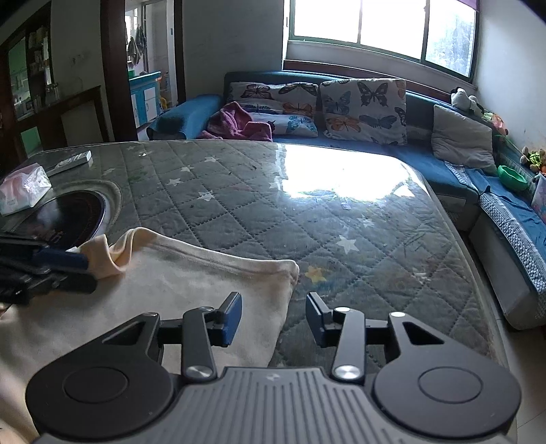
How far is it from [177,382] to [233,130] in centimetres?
137.3

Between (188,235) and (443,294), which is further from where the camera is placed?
(188,235)

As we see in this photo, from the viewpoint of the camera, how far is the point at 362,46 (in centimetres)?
184.1

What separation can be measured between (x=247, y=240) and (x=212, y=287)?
2.89 inches

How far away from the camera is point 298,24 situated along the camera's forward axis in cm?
179.8

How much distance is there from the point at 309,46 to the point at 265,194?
7.533 ft

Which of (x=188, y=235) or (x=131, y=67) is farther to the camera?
(x=131, y=67)

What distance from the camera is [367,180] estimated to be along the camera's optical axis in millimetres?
389

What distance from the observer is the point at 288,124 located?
4.625ft

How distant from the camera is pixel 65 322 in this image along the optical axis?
172 millimetres

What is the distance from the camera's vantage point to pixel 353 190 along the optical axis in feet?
1.19

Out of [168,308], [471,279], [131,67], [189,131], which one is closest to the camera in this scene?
[168,308]

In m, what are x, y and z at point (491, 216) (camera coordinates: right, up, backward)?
(1.198, 0.114, -1.007)

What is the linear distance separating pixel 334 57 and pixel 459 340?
2.48 m

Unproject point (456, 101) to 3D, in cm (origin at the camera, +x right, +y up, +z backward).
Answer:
(146.2, 108.7, -141.6)

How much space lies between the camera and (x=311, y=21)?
1.75 meters

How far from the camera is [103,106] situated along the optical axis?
1766 millimetres
